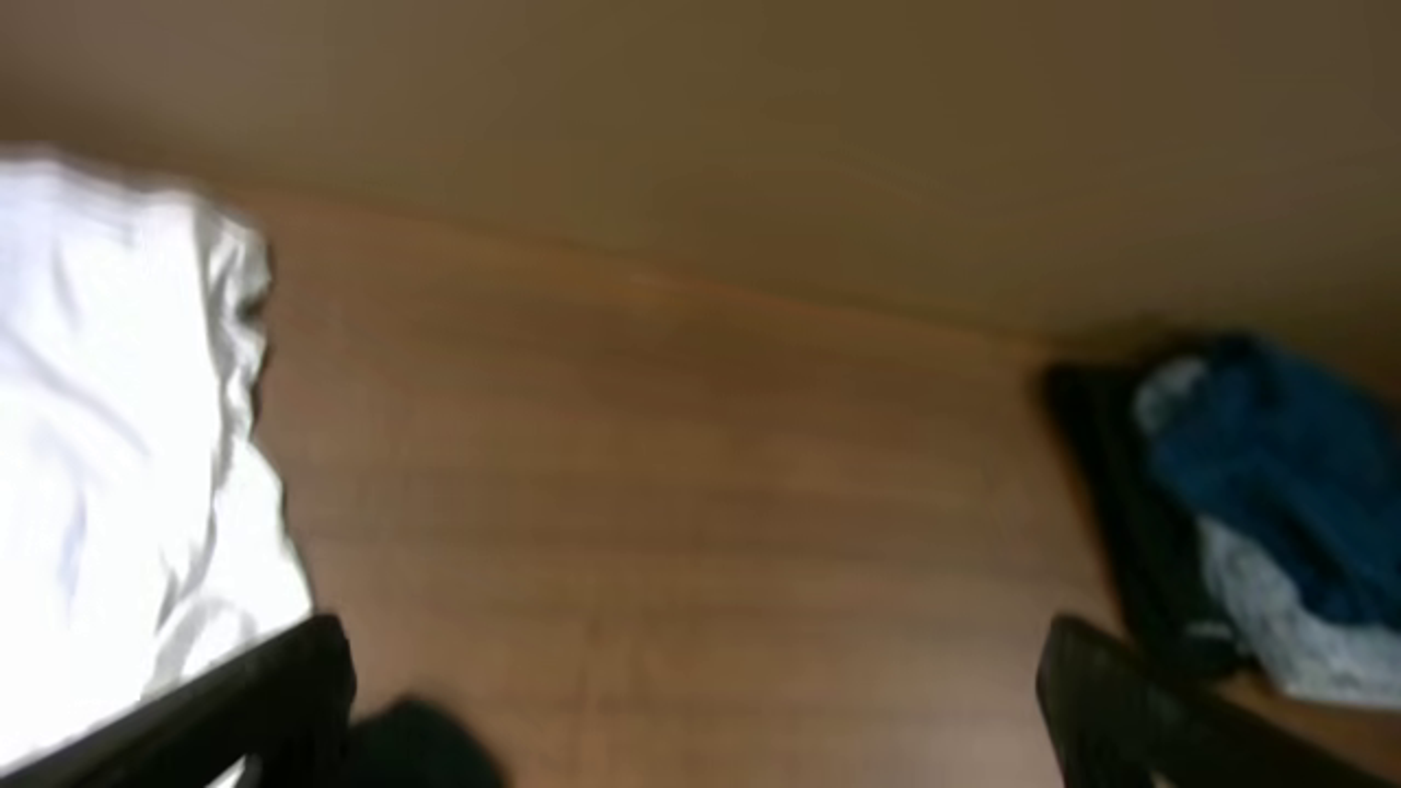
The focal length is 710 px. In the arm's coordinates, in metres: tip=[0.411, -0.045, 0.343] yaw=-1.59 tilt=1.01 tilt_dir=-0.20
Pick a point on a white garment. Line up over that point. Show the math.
White garment: pixel (110, 438)
Going straight down, the gripper lands at: (521, 768)
Gap right in the image ≈ -0.248 m
Gap up in the image ≈ 0.156 m
Image right, in the arm's axes = (cos(yaw), sin(yaw)) = (cos(-1.59), sin(-1.59)) = (-0.019, -1.000)
Image up, in the arm's axes = (-sin(yaw), cos(yaw)) = (1.000, -0.019)
Move = gap right × image right + gap up × image up = -0.248 × (-0.019, -1.000) + 0.156 × (1.000, -0.019) = (0.161, 0.245) m
Target = tip + move = (0.411, -0.045) + (0.161, 0.245) = (0.572, 0.200) m
Length of the move = √(0.161² + 0.245²) = 0.293 m
Already lined up (within 0.02 m)? 0.293 ≥ 0.02, so no
